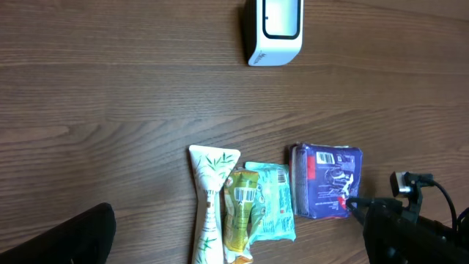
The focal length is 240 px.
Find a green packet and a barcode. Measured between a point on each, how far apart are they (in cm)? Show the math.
Green packet: pixel (272, 220), depth ≈ 37.0 cm
Barcode: pixel (245, 193), depth ≈ 34.4 cm
Difference in the image plane ≈ 6.6 cm
Depth difference = 37.0 - 34.4 = 2.6 cm
Distance = √(difference in the image plane² + depth difference²) = √(6.6² + 2.6²) = 7.1 cm
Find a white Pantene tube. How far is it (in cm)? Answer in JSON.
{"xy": [214, 160], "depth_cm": 36.7}
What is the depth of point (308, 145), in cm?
40.1
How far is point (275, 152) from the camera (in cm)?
43.5
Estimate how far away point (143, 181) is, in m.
0.351
